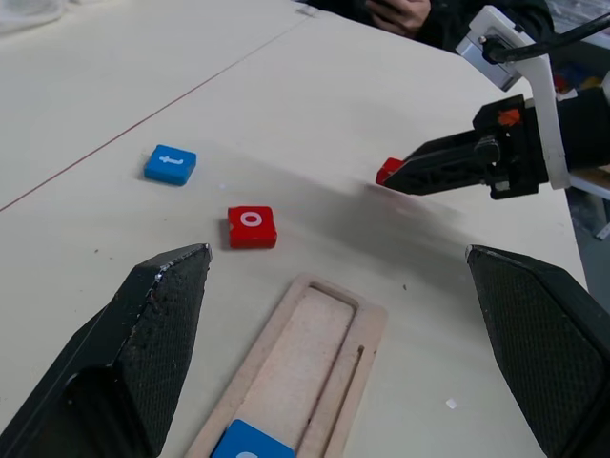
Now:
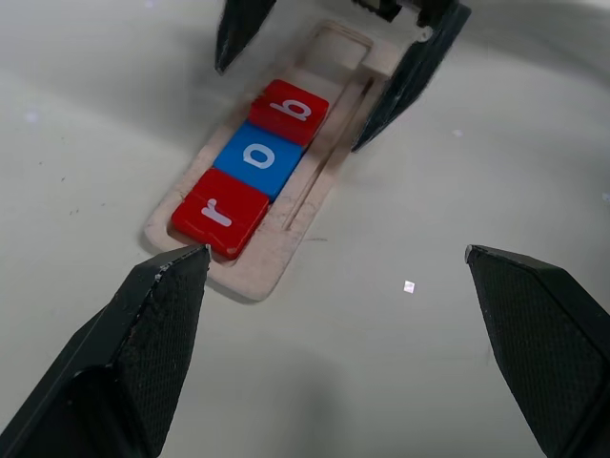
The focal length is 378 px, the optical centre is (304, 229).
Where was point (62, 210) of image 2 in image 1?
out of view
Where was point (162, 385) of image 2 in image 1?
on the gripper
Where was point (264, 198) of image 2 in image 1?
out of view
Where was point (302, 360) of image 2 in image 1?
out of view
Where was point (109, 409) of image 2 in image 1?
on the gripper
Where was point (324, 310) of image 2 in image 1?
out of view
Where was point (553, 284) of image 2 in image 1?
on the gripper
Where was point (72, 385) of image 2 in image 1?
on the gripper
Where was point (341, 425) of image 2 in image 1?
out of view
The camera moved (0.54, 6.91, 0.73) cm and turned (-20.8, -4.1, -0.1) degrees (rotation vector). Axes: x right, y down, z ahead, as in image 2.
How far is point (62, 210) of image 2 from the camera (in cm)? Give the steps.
Same point in image 1: out of view, so can't triangulate
Depth by eye: about 15.0 cm
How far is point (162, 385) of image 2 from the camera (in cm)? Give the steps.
Same point in image 1: it moves with the camera, so can't triangulate
Depth by eye: about 7.1 cm
